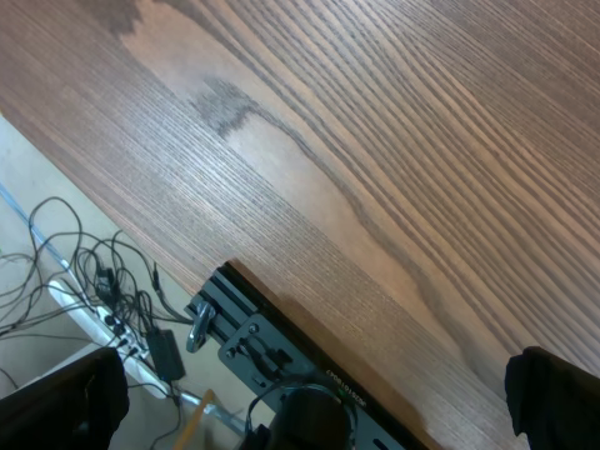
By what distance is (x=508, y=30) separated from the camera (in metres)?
0.249

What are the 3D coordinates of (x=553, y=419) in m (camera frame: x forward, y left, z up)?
(0.078, -0.051, -0.039)

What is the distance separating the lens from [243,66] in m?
0.315

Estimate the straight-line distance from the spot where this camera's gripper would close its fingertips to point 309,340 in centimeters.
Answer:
26.0

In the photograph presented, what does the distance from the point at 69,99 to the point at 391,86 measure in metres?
0.292

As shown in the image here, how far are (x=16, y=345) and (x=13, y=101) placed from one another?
6.307 feet

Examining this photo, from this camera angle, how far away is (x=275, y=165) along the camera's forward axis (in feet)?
1.072

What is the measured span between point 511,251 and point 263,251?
19.5cm

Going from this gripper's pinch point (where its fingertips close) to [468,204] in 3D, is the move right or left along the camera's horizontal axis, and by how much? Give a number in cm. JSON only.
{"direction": "right", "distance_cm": 11.5}

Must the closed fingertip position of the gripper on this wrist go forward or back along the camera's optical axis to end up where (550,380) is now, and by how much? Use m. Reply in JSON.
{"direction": "back", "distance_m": 0.017}

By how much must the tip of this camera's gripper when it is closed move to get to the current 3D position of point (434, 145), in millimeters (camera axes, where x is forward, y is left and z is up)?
(186, -90, 90)

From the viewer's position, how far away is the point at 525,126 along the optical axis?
258mm

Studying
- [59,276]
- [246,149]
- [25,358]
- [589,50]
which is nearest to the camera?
[589,50]

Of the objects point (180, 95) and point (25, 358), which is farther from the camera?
point (25, 358)

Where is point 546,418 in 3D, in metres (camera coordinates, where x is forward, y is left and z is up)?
(0.080, -0.051, -0.040)

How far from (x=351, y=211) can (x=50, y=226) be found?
66.50 inches

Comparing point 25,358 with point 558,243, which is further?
point 25,358

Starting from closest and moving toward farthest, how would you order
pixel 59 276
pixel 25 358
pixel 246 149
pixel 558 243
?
1. pixel 558 243
2. pixel 246 149
3. pixel 59 276
4. pixel 25 358

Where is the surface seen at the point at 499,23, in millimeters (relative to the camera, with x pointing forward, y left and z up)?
(249, -127, 129)

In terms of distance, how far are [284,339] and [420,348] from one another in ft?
0.368

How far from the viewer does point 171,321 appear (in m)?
1.575

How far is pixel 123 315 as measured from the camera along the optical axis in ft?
5.406

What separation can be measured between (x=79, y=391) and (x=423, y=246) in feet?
0.853

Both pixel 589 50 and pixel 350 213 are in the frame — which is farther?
pixel 350 213

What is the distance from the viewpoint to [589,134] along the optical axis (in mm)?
247

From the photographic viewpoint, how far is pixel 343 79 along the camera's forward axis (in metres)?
0.291

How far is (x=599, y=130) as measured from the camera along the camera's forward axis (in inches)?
9.61
